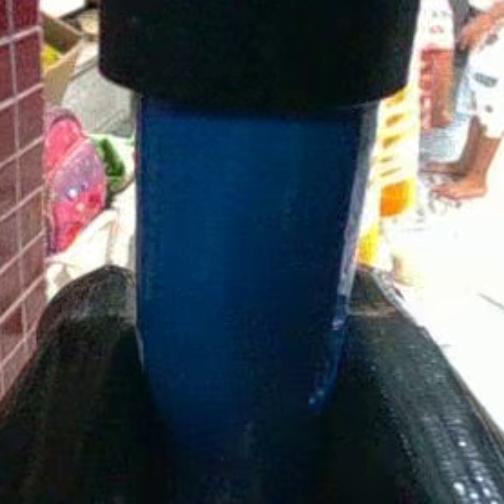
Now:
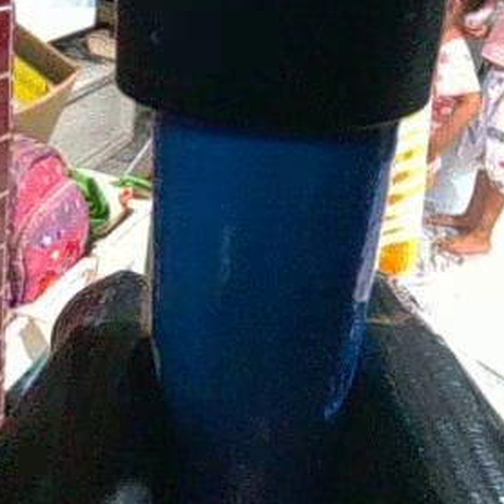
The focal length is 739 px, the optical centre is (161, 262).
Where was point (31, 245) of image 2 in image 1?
[59, 197]
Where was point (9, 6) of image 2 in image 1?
out of view
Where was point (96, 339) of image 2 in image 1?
on the gripper
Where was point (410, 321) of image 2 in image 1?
on the gripper
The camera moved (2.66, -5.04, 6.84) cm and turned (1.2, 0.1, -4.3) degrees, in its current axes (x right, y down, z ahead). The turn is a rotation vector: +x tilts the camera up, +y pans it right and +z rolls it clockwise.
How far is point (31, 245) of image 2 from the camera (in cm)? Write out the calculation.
Same point in image 1: (59, 197)
Lens distortion: small
With the camera's turn undone = (59, 197) rotated by (-1.2, -0.1, 4.3) degrees = (62, 205)
Disparity in y = 205 - 245 = -40 px
Pixels from centre = 205 - 262 = -57 px
Depth = (focal length * move down - pixels from centre * move ahead) / disparity = (739 * (-5.04) - (-57) * 6.84) / (-40) = (-3724.56 - (-389.88)) / (-40) = -3334.68 / (-40) = 83.4 cm
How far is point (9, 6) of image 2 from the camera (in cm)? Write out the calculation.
Same point in image 1: out of view, so can't triangulate
Estimated depth ≈ 53.4 cm
